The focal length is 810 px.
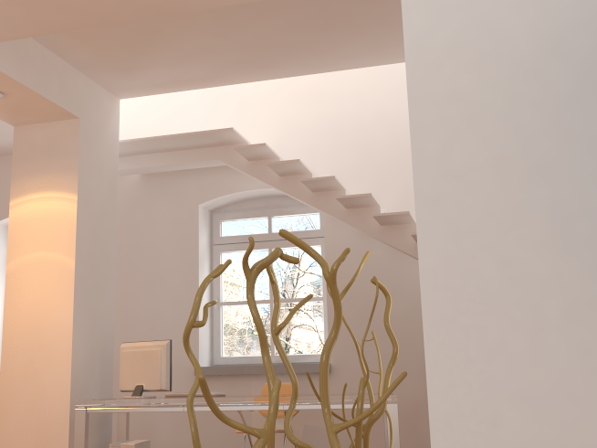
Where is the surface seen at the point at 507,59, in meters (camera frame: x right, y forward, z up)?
(0.31, 1.20, 0.24)

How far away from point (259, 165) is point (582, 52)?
6328 mm

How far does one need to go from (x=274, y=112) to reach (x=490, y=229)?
7.18 meters

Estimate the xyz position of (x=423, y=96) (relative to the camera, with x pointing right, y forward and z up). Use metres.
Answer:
(0.19, 1.23, 0.19)

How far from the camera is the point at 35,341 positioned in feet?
20.8

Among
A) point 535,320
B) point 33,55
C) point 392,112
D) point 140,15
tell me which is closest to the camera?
point 535,320

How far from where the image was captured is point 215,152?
7590 millimetres

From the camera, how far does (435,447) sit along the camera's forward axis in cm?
113

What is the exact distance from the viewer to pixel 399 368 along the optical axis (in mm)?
7481

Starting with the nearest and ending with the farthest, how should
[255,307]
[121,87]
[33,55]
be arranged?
[255,307]
[33,55]
[121,87]

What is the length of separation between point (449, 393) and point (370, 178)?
22.2 feet

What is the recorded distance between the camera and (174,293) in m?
8.16

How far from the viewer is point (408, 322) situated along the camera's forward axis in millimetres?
7533

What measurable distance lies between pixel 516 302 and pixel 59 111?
5789 mm

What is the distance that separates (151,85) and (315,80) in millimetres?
1899

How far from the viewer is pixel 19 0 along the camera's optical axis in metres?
4.51

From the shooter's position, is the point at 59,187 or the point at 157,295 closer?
the point at 59,187

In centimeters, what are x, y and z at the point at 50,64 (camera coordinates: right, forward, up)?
(-193, 618, 124)

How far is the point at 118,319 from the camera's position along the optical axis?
8.27 metres

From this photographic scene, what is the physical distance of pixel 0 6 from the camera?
4579 mm

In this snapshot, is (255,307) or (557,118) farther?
(255,307)

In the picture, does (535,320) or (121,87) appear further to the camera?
(121,87)

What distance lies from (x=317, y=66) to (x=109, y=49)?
170 cm
